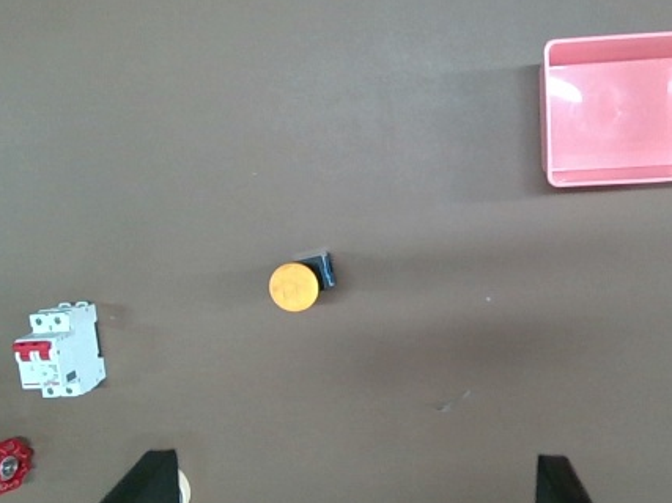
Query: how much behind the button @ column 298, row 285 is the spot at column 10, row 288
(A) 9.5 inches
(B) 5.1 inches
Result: (B)
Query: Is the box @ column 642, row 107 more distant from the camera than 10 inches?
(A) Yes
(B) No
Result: (A)
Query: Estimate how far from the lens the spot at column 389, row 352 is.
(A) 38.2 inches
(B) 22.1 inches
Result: (B)
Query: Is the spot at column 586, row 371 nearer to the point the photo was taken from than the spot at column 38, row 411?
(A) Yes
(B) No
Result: (A)
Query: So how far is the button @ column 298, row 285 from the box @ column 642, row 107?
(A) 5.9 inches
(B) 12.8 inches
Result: (B)
